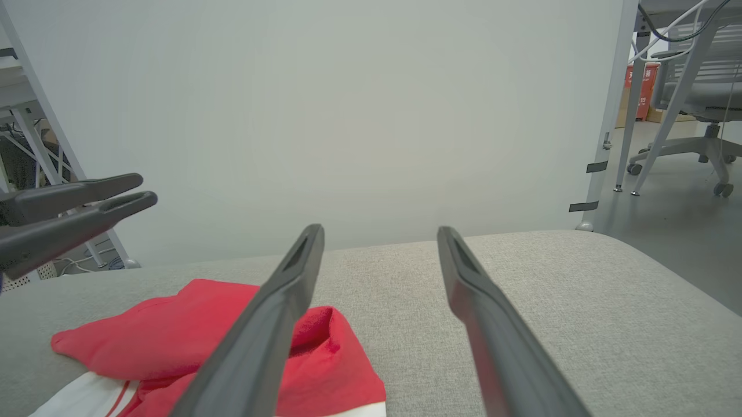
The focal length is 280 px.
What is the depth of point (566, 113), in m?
0.568
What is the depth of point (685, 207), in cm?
123.9
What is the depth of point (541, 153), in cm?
60.5
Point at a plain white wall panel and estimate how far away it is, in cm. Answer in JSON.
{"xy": [348, 116], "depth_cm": 58.6}
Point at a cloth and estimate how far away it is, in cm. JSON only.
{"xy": [163, 336], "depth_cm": 25.2}
